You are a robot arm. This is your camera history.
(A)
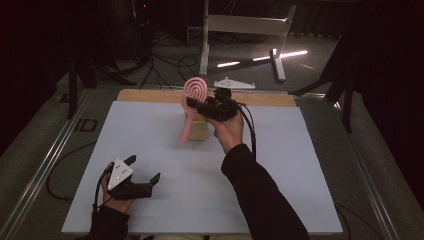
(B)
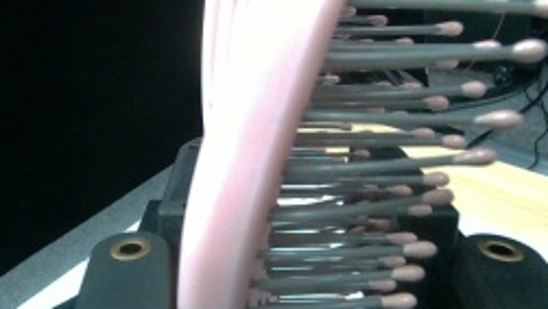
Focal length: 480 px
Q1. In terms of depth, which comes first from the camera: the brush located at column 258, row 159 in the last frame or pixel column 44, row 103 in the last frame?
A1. the brush located at column 258, row 159 in the last frame

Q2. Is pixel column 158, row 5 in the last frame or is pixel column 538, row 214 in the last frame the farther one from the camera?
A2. pixel column 158, row 5 in the last frame

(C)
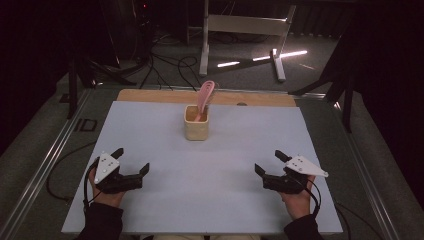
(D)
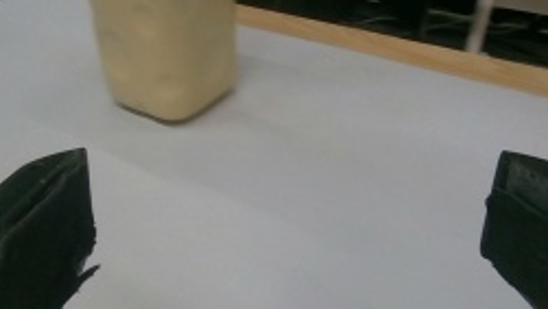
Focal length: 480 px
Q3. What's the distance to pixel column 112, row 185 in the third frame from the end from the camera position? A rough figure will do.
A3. 1250 millimetres

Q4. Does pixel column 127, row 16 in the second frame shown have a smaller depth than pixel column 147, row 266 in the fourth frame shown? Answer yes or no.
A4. no

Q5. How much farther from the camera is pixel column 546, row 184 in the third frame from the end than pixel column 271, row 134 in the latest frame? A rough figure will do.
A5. 97 millimetres

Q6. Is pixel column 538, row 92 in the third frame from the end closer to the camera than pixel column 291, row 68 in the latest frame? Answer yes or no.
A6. no

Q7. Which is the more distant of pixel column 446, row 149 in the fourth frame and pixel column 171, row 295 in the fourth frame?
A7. pixel column 446, row 149 in the fourth frame

